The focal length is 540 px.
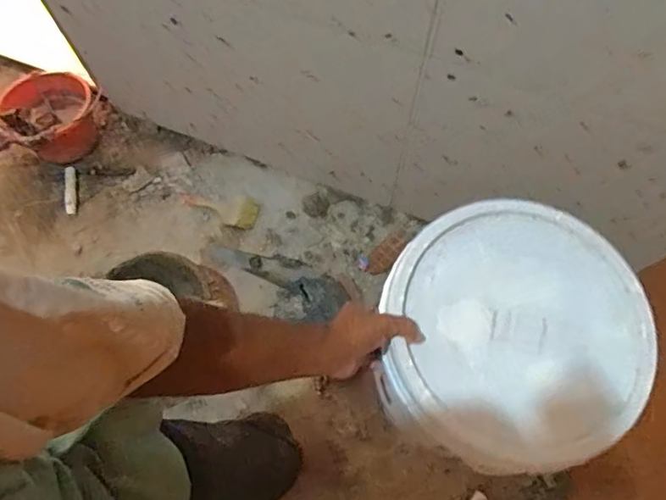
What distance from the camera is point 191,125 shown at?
60.99 inches

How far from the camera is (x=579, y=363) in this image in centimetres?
60.8

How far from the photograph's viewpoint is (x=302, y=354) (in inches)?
20.90

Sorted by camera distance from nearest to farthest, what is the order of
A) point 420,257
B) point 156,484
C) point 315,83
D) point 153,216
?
point 156,484, point 420,257, point 315,83, point 153,216

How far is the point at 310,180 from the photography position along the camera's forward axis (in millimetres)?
1521

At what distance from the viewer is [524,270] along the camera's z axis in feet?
2.149

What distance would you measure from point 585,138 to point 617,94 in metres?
0.118

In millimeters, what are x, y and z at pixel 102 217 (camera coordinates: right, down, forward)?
(-654, -93, 1531)

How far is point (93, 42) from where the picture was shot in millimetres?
1350

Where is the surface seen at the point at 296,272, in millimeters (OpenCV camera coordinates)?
(-94, 58, 1401)

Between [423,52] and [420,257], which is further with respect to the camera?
[423,52]

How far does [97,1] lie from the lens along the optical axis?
3.916 feet

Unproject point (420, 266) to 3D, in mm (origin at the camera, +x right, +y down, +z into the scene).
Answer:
(105, 20, 646)

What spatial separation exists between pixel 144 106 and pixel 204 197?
31.2 centimetres

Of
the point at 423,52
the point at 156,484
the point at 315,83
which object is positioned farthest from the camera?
the point at 315,83

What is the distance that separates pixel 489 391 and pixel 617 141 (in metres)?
0.547

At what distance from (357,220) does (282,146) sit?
0.290m

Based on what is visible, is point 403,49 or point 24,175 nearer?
point 403,49

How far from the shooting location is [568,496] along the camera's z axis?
1.202 m

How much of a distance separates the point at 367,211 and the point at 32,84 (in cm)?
103.8

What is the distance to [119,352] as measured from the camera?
1.153ft

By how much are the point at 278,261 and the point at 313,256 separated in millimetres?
115

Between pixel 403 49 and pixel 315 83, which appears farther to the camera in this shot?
pixel 315 83
